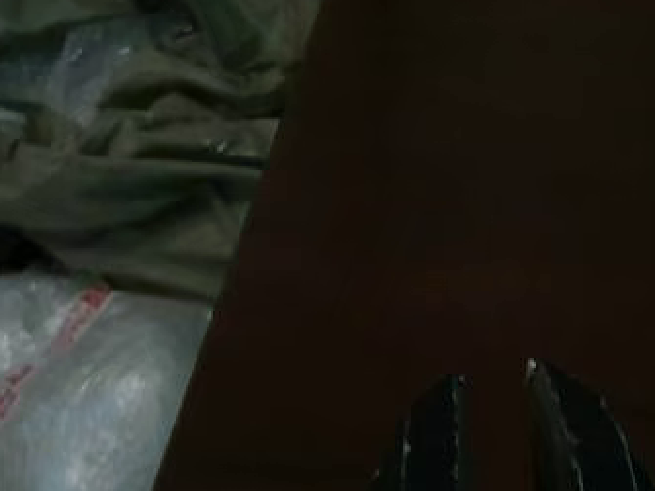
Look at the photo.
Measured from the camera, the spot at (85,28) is 1.016 m away.
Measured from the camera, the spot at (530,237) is 0.264 m away.
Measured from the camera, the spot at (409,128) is 0.322 m away.
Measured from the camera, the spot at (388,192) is 0.293 m away.
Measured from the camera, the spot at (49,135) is 0.896 m away.
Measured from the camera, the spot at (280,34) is 0.990 m away.
